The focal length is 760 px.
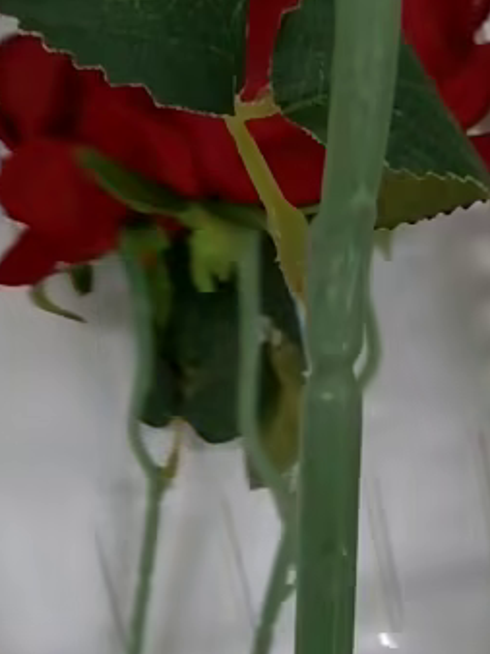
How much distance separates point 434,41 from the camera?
0.22 m

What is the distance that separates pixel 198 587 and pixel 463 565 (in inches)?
4.32

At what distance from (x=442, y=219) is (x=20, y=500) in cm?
19.7

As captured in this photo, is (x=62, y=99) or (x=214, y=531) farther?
(x=214, y=531)

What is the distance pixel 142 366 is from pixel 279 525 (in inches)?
3.42

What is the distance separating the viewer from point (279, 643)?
305 mm

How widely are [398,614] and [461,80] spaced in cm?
21.0

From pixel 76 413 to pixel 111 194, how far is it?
10.8 centimetres

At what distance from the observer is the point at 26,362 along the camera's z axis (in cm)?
29.2

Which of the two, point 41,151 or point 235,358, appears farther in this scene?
point 235,358

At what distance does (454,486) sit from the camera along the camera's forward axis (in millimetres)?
305

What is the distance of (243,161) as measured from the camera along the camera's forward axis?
211 millimetres

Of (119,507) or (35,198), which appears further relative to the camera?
(119,507)

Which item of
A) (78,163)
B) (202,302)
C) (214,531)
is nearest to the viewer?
(78,163)

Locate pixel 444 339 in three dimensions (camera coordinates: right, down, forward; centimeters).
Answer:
(8.0, 0.5, 30.1)

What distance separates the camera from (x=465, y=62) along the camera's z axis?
22.8 centimetres

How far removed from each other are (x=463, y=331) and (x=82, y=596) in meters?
0.18

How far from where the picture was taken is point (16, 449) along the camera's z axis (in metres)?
0.29

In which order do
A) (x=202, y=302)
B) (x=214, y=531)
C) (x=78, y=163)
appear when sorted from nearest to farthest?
1. (x=78, y=163)
2. (x=202, y=302)
3. (x=214, y=531)

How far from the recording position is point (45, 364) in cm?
29.3

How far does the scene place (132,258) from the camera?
0.24 meters

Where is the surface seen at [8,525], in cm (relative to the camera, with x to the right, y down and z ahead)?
(-9.1, 7.7, 29.7)

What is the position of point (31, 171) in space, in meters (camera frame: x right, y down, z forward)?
(-0.060, -0.044, 0.222)
